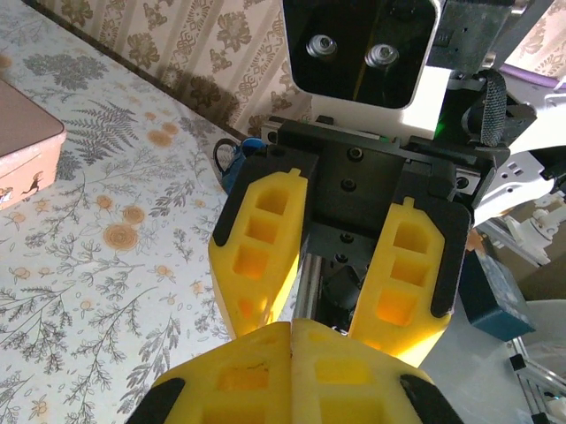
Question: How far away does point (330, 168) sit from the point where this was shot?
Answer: Its depth is about 145 mm.

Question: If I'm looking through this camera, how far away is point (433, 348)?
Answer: Approximately 628 mm.

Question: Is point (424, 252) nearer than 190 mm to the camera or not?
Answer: yes

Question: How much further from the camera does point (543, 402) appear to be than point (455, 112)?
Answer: About 495 mm further away.

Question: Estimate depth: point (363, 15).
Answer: Somewhere near 98 mm.

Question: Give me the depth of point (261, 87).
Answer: Approximately 691 mm.

